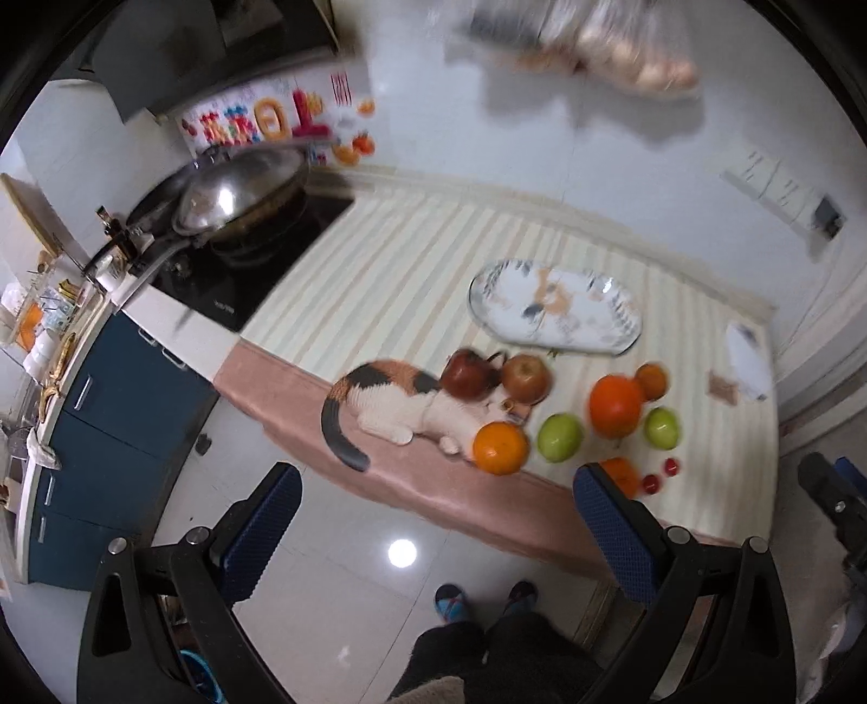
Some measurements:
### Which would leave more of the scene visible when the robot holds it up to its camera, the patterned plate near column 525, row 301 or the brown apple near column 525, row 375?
the brown apple

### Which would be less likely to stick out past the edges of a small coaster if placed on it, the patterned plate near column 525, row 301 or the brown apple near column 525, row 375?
the brown apple

